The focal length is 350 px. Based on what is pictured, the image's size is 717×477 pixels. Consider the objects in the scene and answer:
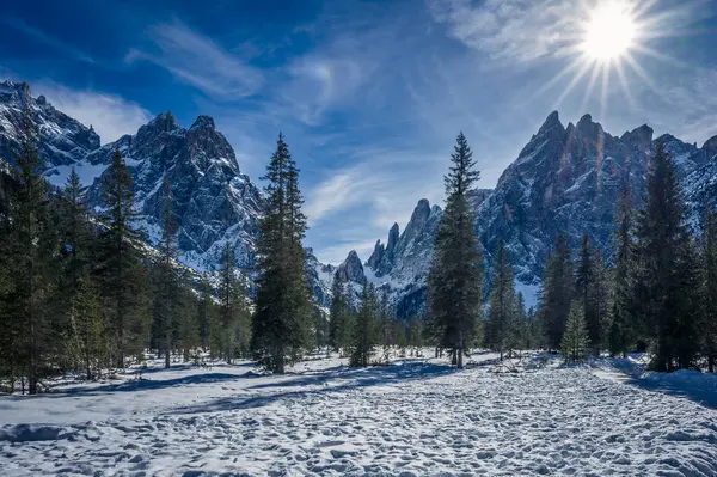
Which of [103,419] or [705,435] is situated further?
[103,419]

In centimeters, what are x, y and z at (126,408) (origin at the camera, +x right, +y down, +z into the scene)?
(-642, 469, 980)

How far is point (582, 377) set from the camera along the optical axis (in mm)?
19062

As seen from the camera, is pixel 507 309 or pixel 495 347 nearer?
pixel 507 309

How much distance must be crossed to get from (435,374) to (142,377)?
57.3 feet

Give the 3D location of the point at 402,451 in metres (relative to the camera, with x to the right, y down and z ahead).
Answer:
(0.77, 3.76, 6.28)

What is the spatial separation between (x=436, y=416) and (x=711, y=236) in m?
29.6

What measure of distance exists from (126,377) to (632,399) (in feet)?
77.6

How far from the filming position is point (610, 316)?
38500 millimetres

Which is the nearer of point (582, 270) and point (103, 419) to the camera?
point (103, 419)

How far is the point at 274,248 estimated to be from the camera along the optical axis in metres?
23.2

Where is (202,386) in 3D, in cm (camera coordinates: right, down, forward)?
(-651, 618, 1480)

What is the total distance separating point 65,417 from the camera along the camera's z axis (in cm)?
820

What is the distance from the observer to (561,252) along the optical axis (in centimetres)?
4672

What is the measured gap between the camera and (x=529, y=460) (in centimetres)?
573

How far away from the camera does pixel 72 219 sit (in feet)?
87.2

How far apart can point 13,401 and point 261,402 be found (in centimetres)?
663

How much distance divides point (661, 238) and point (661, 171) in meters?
4.50

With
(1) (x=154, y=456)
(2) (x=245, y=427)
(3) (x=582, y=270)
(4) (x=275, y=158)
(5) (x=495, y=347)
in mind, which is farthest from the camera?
(5) (x=495, y=347)

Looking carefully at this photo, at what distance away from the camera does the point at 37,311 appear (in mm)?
13281

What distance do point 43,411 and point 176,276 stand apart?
93.3 feet

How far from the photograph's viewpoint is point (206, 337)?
6606cm

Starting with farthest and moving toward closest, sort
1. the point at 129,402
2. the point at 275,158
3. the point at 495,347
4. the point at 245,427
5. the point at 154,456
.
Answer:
1. the point at 495,347
2. the point at 275,158
3. the point at 129,402
4. the point at 245,427
5. the point at 154,456
